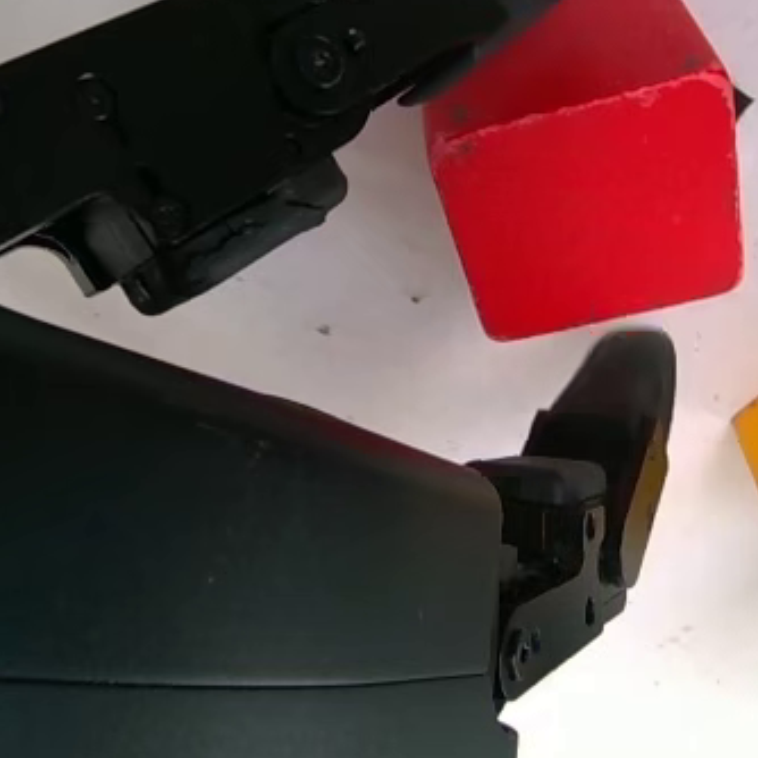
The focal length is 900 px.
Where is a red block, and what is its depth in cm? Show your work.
Position in the image: (582, 155)
Opposite edges: (433, 177), (731, 106)
Size in the image = sqrt((731 - 433)^2 + (177 - 106)^2) = 306 px
Actual size ≈ 4.5 cm
Distance from the camera = focal length * actual size / size in the image = 900 * 4.5 / 306 = 13.2 cm
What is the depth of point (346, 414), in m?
0.248
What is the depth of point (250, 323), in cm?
22.3
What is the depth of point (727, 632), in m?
0.355
